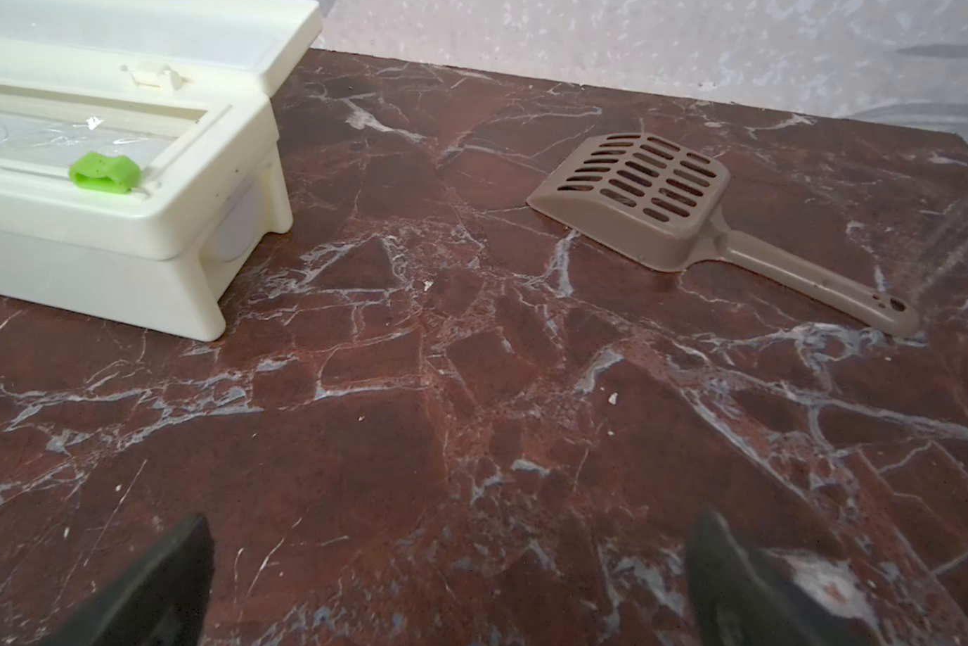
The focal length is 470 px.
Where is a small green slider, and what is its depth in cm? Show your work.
Pixel: (98, 173)
Opposite edges: (68, 168), (141, 177)
Apparent size = √((141 - 68)² + (177 - 168)²) = 74 px
True size ≈ 2.6 cm
Depth = focal length · true size / apparent size = 470 · 2.6 / 74 = 16.5 cm
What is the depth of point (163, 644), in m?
0.08
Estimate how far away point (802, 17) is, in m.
0.35
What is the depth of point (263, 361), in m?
0.22
